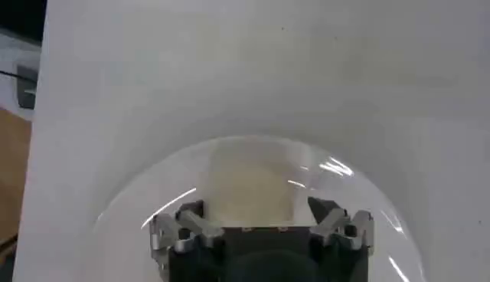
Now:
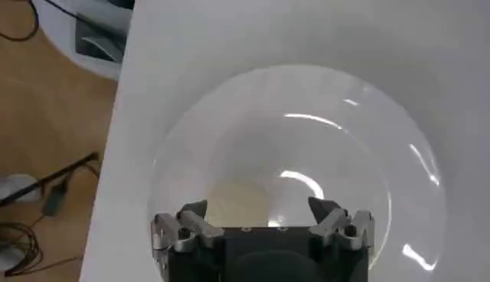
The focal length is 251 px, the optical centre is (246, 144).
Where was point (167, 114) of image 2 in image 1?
[91, 204]
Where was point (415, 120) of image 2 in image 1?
[377, 176]
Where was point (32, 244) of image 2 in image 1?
out of view
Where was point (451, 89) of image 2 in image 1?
[409, 137]
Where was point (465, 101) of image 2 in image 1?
[426, 148]
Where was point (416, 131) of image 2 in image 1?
[380, 194]
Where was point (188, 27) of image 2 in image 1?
[106, 100]
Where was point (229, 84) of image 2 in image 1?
[157, 167]
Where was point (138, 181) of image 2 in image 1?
out of view
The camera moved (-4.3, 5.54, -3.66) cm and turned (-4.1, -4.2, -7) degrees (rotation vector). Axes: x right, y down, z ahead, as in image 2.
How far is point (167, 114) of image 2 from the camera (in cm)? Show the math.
Same point in image 1: (91, 204)
Lens distortion: small
With the camera's turn undone = (91, 204) rotated by (4.1, 4.2, 7) degrees = (112, 166)
Disparity in x = 112 − 167 = -55 px
Pixels from centre = 112 − 246 = -134 px
Depth = (focal length × move right − pixels from centre × move ahead) ÷ disparity = (251 × (-4.3) − (-134) × (-3.66)) ÷ (-55) = (-1079.3 − 490.44) ÷ (-55) = -1569.74 ÷ (-55) = 28.5 cm
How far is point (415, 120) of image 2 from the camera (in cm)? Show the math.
Same point in image 1: (377, 176)
Lens distortion: small
With the camera's turn undone = (377, 176) rotated by (4.1, 4.2, 7) degrees = (396, 176)
Disparity in y = 176 − 120 = 56 px
Pixels from centre = 176 − 144 = 32 px
Depth = (focal length × move down − pixels from centre × move ahead) ÷ disparity = (251 × 5.54 − 32 × (-3.66)) ÷ 56 = (1390.54 − (-117.12)) ÷ 56 = 1507.66 ÷ 56 = 26.9 cm
